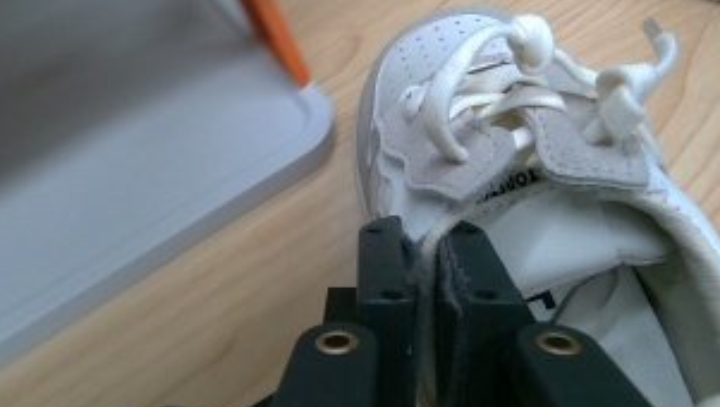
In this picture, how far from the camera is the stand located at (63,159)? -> 22 centimeters.
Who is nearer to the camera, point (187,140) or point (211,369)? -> Point (211,369).
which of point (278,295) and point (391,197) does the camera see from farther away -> Point (278,295).
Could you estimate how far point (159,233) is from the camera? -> 19 centimeters.
